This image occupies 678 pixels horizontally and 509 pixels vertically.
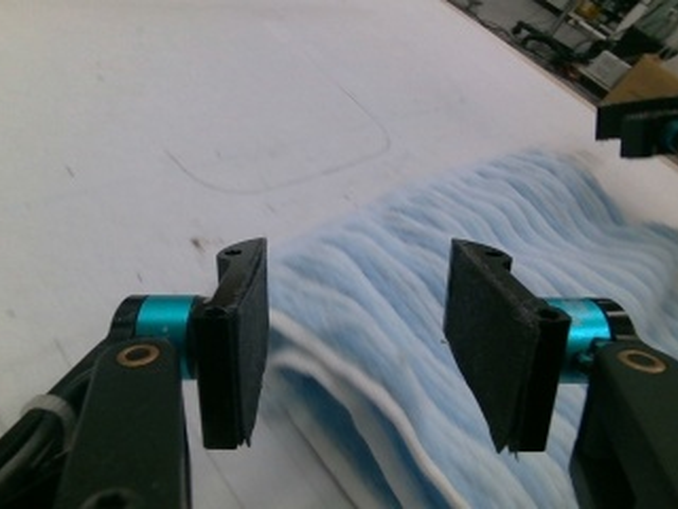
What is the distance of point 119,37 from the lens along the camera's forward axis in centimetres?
24.8

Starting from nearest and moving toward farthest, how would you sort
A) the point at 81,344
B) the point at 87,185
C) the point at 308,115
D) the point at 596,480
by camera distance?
1. the point at 596,480
2. the point at 81,344
3. the point at 87,185
4. the point at 308,115

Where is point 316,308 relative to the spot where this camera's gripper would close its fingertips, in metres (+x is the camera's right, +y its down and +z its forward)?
(-0.012, 0.012, 0.054)

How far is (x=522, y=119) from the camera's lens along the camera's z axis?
408mm

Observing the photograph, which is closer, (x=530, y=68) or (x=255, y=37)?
(x=255, y=37)

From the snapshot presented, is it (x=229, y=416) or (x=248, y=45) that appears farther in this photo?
(x=248, y=45)

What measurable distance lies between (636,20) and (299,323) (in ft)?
12.566

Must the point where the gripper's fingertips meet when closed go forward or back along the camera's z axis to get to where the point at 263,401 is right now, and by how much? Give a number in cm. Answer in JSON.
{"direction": "forward", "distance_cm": 3.1}

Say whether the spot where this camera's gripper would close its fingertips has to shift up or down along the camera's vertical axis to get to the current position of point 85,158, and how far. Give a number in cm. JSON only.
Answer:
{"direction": "up", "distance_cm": 4.7}

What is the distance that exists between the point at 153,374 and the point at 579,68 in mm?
3565

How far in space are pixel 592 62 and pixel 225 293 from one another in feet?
11.692

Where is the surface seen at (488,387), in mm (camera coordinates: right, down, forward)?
(27, 24, 86)

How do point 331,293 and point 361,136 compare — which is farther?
point 361,136

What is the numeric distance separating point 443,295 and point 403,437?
0.077 metres

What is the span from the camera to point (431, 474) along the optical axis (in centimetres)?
13.9

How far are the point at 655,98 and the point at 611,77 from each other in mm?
3176

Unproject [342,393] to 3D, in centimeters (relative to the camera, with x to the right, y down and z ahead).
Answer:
(0.1, 4.4, 14.7)

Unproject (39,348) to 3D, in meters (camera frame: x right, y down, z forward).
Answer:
(-0.087, 0.027, 0.128)

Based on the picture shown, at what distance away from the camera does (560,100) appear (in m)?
0.490

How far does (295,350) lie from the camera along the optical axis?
0.497 feet

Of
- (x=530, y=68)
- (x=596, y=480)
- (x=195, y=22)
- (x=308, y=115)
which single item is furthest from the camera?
(x=530, y=68)

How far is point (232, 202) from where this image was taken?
7.81 inches

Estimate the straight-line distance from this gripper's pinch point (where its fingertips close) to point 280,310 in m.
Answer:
0.057

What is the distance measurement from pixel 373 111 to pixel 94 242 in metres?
0.207

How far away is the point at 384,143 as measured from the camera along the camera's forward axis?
28.5 cm

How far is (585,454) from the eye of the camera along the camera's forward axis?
7.1cm

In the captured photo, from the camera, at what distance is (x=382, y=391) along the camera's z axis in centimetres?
14.8
